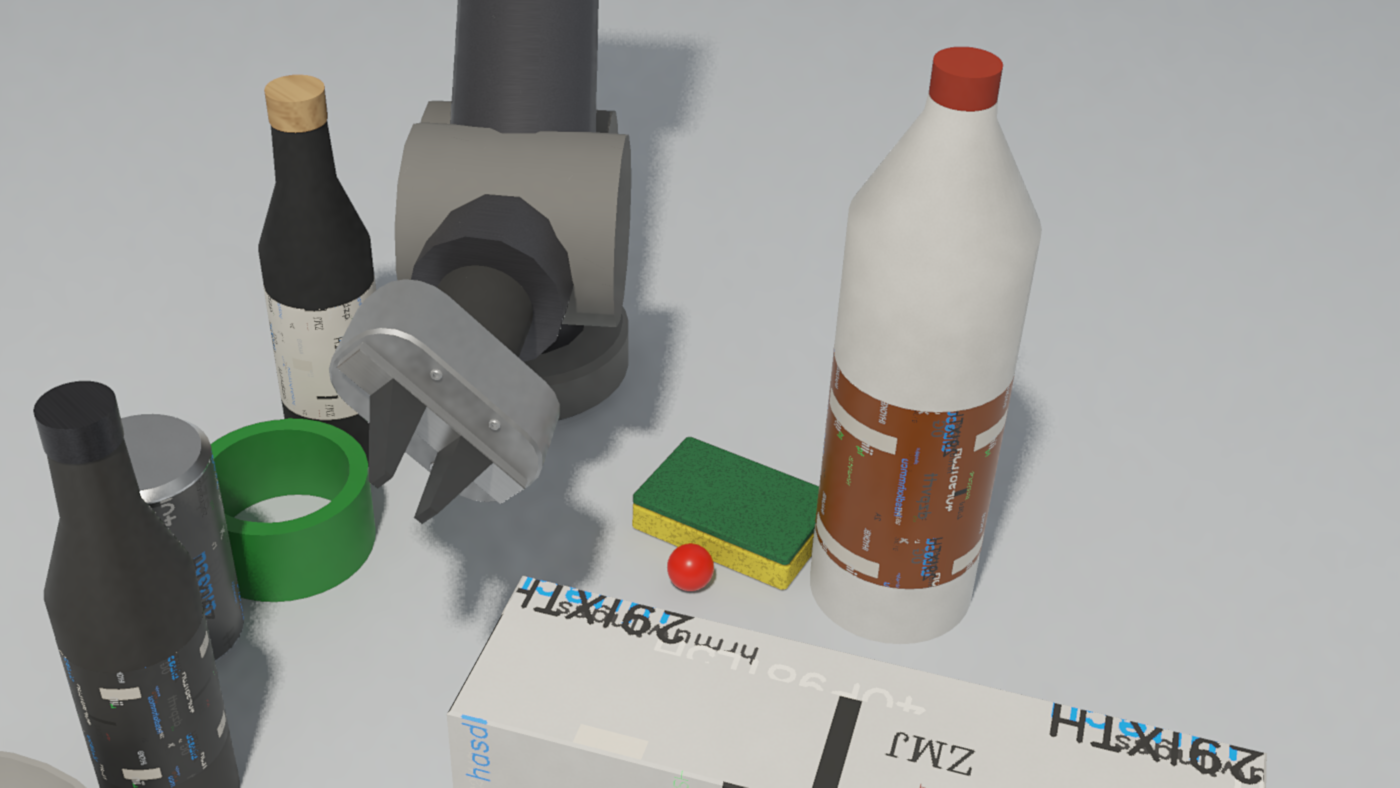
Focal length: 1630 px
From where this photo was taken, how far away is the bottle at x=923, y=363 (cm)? 74.0 cm
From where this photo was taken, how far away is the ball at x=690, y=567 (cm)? 86.0 cm
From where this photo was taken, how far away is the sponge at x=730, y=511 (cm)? 89.0 cm
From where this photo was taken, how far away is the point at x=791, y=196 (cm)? 120.7 cm
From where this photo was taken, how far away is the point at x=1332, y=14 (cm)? 149.8 cm
